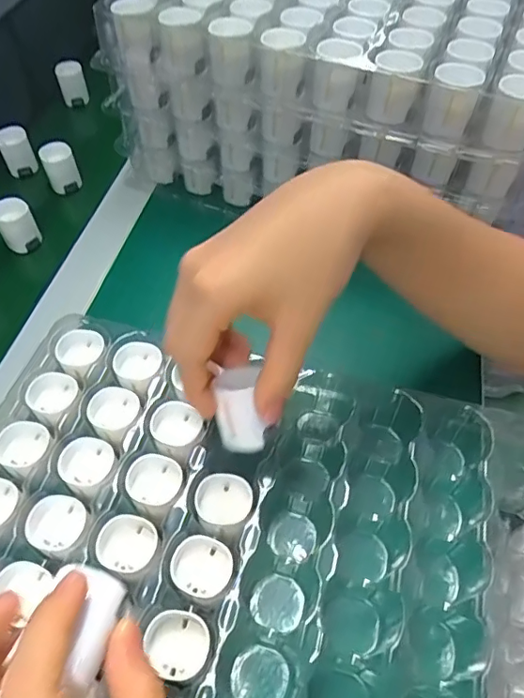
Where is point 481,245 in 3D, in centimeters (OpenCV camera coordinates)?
(11.6, -5.5, 27.9)

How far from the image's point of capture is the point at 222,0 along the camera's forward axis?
392 mm

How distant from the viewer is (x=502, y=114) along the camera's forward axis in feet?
1.090

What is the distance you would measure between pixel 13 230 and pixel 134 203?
10.7 cm

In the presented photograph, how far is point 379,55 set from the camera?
350 mm

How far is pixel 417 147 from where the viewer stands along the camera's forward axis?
0.352 m

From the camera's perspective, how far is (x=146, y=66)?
402 mm

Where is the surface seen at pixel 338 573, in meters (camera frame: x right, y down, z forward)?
(0.043, 0.128, 0.295)

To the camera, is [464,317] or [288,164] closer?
[464,317]

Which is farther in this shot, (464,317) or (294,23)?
(294,23)

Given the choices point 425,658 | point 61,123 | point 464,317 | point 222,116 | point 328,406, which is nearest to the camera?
point 425,658

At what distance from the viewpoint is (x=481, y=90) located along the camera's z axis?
1.043 ft

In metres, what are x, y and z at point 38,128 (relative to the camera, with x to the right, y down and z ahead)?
(-0.259, -0.257, 0.608)

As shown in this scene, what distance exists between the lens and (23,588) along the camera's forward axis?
260mm

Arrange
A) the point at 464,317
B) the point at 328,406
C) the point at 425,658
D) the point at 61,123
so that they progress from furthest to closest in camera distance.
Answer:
the point at 61,123 → the point at 328,406 → the point at 464,317 → the point at 425,658

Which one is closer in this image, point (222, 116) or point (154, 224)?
point (222, 116)

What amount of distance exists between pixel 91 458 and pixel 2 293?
0.251 metres

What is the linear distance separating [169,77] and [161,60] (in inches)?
0.50

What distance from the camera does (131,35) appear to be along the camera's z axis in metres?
0.387

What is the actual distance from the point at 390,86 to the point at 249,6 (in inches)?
5.37

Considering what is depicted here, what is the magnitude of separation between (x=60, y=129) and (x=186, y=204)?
249mm

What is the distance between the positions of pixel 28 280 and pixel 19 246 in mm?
38

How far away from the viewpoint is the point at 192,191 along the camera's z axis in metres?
0.483
